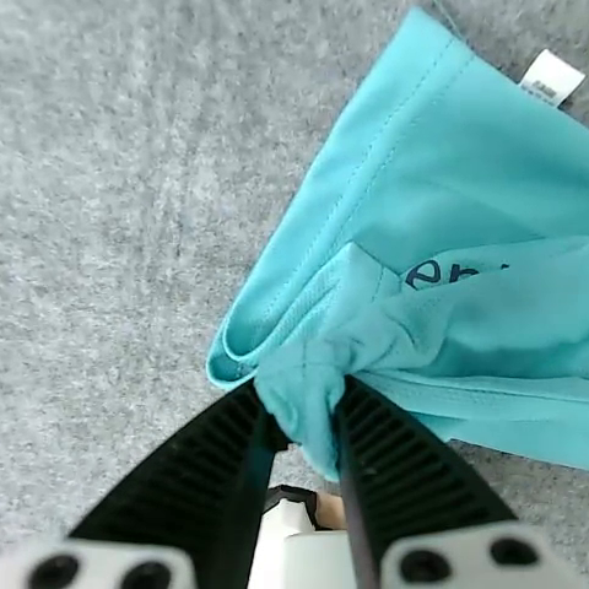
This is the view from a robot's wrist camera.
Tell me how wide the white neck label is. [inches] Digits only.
0.5
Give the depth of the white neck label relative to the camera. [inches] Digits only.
5.7
